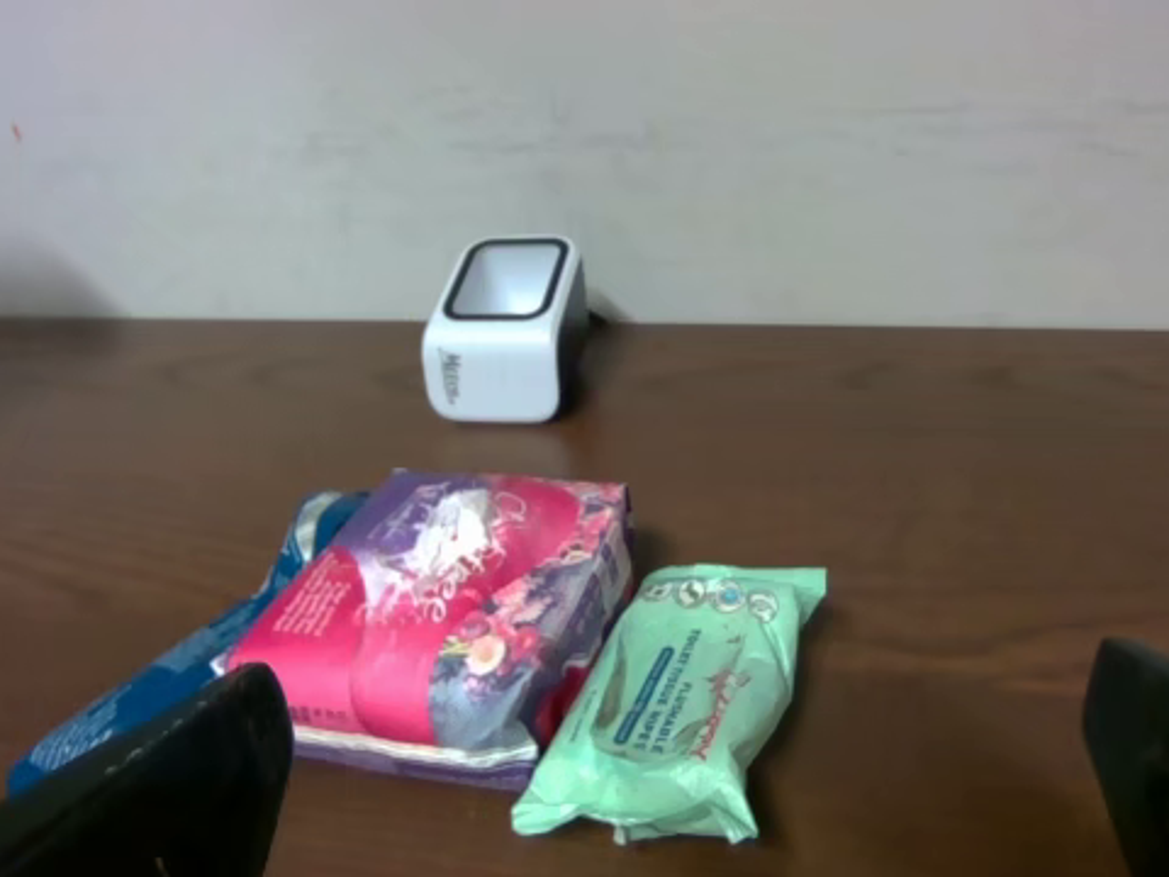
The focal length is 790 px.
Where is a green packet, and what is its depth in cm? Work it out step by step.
Pixel: (680, 705)
Edge pixels: (588, 678), (771, 731)
Apparent span = √((771 − 588)² + (731 − 678)²) = 191 px
True span ≈ 6.6 cm
Distance = focal length × true span ÷ apparent span = 790 × 6.6 ÷ 191 = 27.3 cm
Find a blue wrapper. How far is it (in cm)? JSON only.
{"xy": [137, 695], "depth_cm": 28.7}
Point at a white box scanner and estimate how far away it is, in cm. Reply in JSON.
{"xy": [512, 315], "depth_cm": 48.2}
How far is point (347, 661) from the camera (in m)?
0.26
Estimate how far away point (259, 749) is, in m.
0.09
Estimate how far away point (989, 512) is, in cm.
39.4
